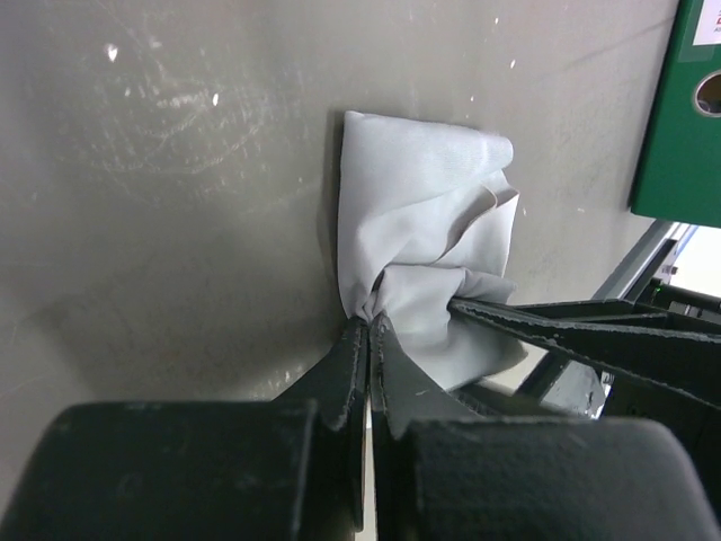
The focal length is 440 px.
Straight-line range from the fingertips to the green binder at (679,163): 293 millimetres.
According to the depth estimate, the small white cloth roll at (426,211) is 155 millimetres from the camera.
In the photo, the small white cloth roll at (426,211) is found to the right of the gripper.
